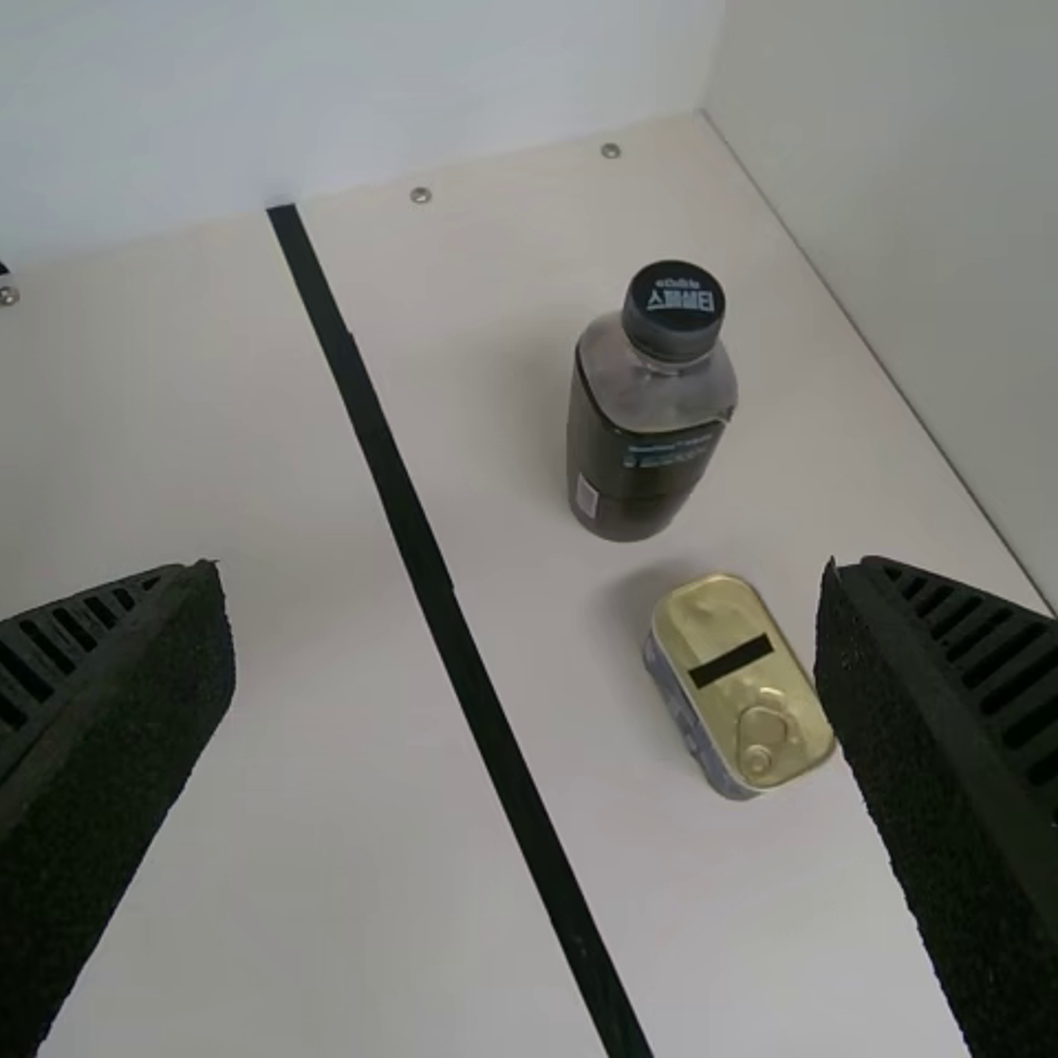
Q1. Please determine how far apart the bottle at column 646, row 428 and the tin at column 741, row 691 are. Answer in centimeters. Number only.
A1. 12.9

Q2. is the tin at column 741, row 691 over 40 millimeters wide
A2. Yes.

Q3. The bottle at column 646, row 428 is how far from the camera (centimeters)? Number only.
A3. 36.9

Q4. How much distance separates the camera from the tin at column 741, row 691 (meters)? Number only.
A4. 0.398

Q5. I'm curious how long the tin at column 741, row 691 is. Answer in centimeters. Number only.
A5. 10.0

